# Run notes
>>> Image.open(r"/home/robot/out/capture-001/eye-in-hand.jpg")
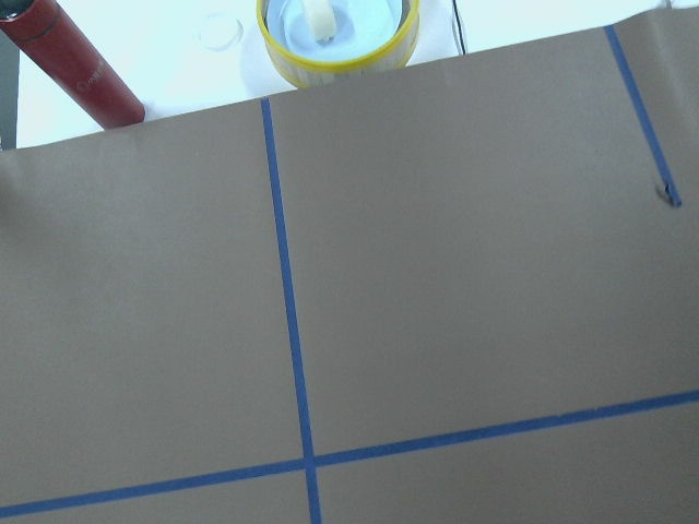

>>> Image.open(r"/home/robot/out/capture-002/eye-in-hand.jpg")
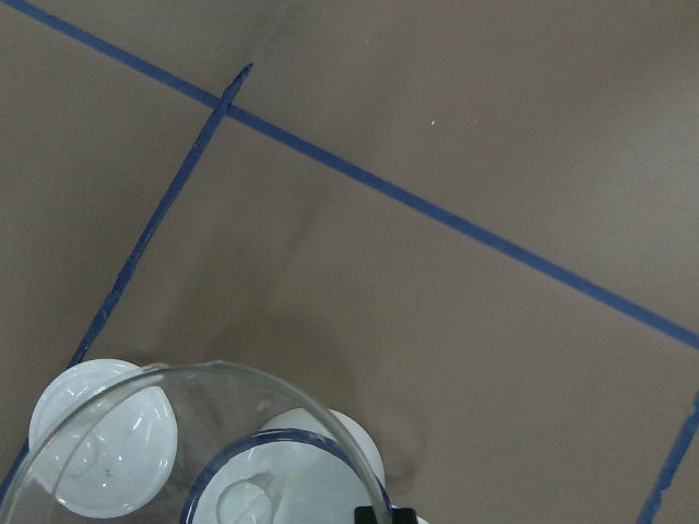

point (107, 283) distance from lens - 0.38m
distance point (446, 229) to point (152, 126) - 0.23m
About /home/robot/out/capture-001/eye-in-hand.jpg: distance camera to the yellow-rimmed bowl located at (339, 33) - 0.59m
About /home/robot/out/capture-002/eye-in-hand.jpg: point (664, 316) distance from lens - 0.35m
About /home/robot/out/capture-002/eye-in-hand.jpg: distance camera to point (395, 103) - 0.38m
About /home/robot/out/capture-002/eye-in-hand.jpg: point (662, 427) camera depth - 0.34m
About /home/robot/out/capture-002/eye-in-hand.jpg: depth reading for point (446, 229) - 0.36m
